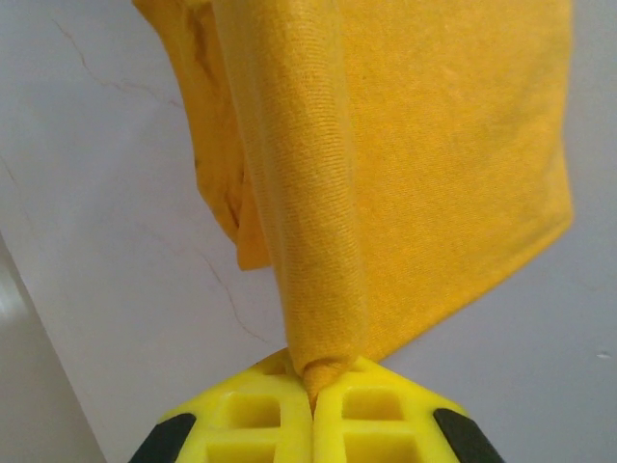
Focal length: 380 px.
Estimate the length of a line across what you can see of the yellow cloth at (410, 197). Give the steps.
Actual size ~ 23.3 cm
Edge pixels: (206, 198), (569, 197)
Apparent size = sqrt((569 - 206)**2 + (198 - 197)**2) = 363 px
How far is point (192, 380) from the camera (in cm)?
36.6
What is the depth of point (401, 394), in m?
0.069
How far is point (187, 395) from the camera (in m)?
0.375
